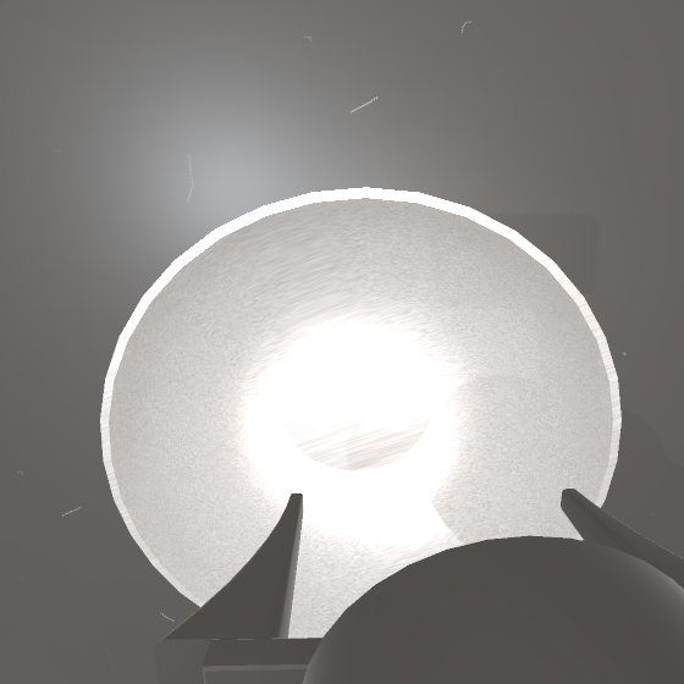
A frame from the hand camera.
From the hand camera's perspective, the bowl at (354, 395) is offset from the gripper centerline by 0.7 cm up.
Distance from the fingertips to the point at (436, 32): 17.6 cm.
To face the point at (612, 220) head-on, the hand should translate 9.2 cm to the right and 8.9 cm up.
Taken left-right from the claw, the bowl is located 2.2 cm to the left.
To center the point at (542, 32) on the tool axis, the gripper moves 5.1 cm to the right and 16.1 cm up.
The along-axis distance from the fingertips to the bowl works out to 7.4 cm.
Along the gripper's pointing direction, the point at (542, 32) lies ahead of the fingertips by 7.2 cm.
